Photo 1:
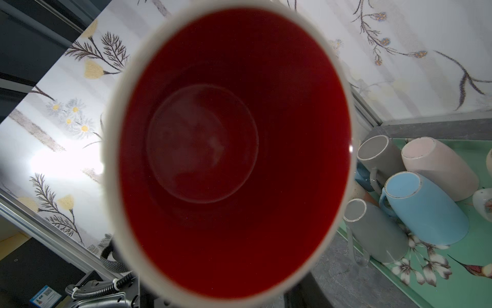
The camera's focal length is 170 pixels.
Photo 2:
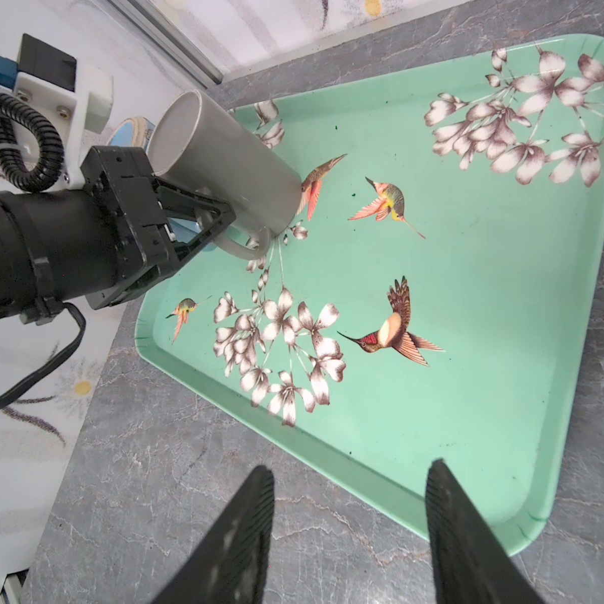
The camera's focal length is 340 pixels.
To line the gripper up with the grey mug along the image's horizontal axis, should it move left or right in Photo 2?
Left
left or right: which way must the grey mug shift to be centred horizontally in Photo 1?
Left
